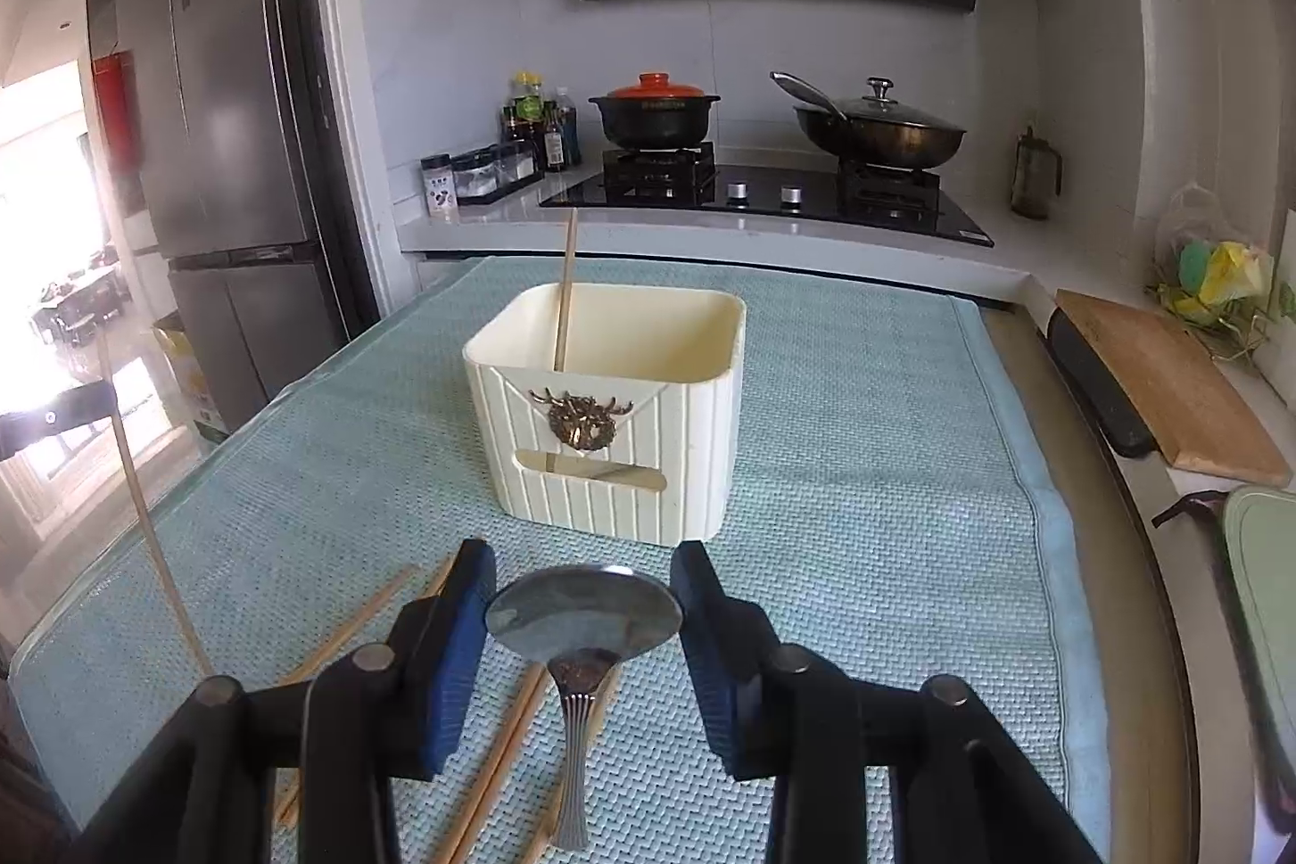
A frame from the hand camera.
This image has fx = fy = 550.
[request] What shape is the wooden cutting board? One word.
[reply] Rectangular
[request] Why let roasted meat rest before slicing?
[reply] Resting helps the meat keep its juices when it is cut.
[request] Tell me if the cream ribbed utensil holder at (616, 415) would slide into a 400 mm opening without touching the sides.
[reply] Yes
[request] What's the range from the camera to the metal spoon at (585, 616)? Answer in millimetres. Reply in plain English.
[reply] The camera is 102 mm from the metal spoon at (585, 616).
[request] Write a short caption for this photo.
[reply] A gripper holds a shiny spoon in front of a cream container with a deer-head ornament.
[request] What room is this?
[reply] It is a kitchen with a stove along the back wall.
